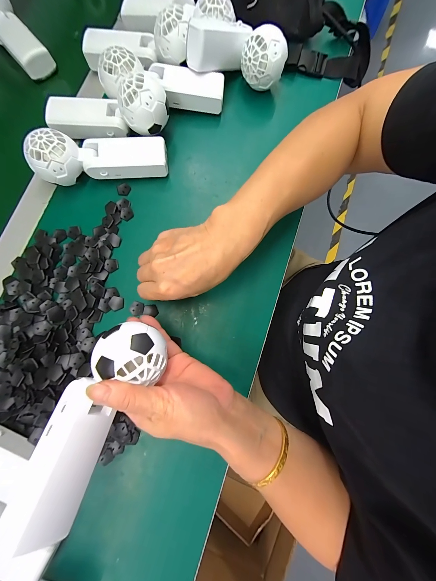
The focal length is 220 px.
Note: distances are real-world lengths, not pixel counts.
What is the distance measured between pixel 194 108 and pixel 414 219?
1.065 feet

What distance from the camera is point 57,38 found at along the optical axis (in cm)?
49.8

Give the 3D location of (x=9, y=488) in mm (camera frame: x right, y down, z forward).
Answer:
(-212, 201, 221)

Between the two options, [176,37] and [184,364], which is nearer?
[184,364]

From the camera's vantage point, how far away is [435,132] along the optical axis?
0.549 ft

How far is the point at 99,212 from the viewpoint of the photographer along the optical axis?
0.305 m

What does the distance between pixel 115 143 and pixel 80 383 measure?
29.5cm

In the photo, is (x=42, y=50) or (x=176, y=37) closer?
(x=176, y=37)

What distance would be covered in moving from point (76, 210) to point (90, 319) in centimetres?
15.5

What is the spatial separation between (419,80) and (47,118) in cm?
41.6

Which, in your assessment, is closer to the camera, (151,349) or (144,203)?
(151,349)

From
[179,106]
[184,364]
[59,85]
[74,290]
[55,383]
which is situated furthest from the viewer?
[59,85]

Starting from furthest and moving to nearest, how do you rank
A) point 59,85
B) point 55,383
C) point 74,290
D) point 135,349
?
point 59,85 > point 74,290 > point 55,383 > point 135,349

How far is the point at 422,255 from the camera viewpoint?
0.540ft

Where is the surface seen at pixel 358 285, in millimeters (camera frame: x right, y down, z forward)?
(132, -5, 204)

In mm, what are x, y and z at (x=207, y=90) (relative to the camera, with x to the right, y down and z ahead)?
(-15, -281, 305)

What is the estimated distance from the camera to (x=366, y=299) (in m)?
0.199

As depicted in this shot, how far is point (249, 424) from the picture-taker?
0.625ft

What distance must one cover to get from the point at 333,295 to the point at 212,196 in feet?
0.693

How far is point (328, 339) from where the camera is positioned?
194mm

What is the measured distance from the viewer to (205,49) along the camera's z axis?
28.4cm

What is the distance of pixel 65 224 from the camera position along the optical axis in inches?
11.92

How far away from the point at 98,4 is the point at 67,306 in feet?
2.194
